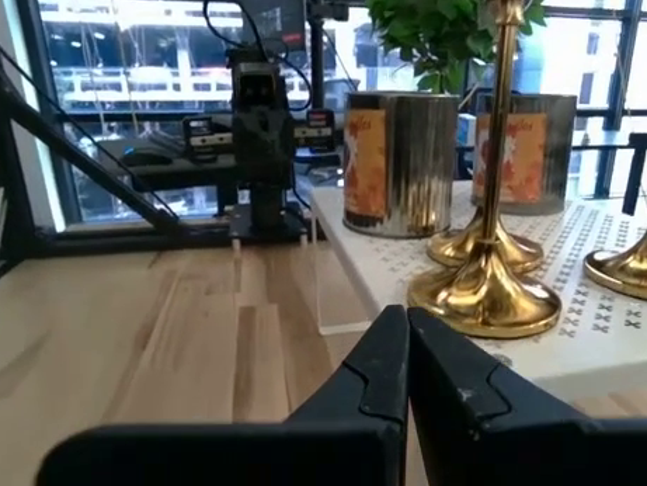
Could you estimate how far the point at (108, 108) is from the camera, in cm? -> 340.7 cm
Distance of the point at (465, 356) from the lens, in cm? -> 7.5 cm
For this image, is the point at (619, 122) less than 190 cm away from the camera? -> no
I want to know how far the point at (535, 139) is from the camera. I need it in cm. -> 31.8 cm
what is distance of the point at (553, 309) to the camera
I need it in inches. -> 7.1 in
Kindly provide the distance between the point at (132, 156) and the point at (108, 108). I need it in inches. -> 104.0 in
